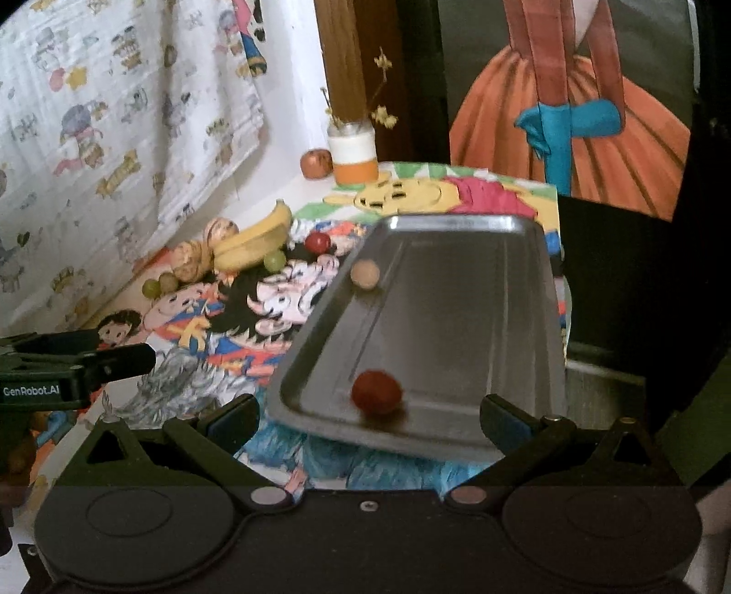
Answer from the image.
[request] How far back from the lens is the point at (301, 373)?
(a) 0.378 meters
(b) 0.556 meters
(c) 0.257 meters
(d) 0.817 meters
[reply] c
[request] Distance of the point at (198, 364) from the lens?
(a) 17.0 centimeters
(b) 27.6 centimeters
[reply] b
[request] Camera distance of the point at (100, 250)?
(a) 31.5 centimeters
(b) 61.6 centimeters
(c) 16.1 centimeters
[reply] a
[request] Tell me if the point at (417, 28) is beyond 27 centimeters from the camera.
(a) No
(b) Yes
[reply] b
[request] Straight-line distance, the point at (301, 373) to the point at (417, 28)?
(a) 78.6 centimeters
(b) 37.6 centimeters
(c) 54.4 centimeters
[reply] a
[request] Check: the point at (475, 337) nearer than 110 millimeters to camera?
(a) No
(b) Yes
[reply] a
